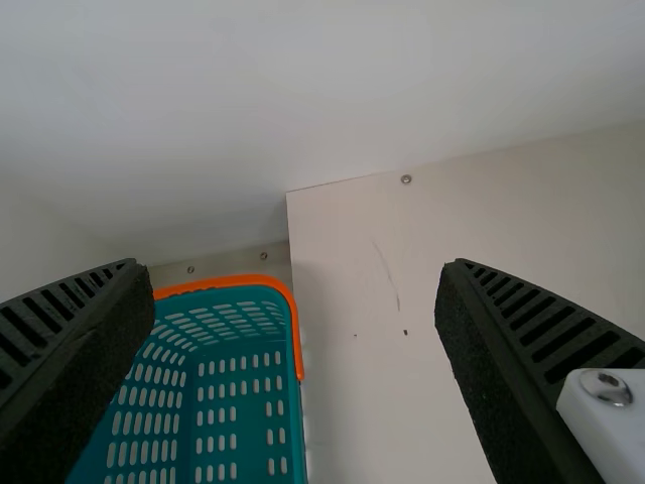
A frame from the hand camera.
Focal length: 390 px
**Question:** Roughly how much farther back than the teal basket at (293, 393) is the cream table at (354, 304)? Report lengths in centimetres.
**Answer:** 8.6 cm farther.

**Question:** Roughly how much farther back than the point at (546, 24) is the point at (591, 205)? Report lengths in centimetres.
**Answer:** 10.6 cm farther.

**Question:** How far off is the point at (296, 240) from whoever took this picture? Report lengths in centimetres.
**Answer:** Approximately 55.3 cm.

**Question:** what is distance of the point at (60, 452) to the camera
Report lengths in centimetres.
**Answer:** I'd estimate 7.3 cm.

**Question:** How far from the teal basket at (293, 393) is the cream table at (354, 304)? Report lengths in centimetres.
**Answer:** approx 13.6 cm

**Question:** Let me know whether the point at (306, 379) is farther from the camera than 63 cm.
**Answer:** no

**Question:** Where along the depth axis is the point at (370, 187), counting from the camera? Report lengths in centimetres.
**Answer:** It's roughly 56.6 cm from the lens.

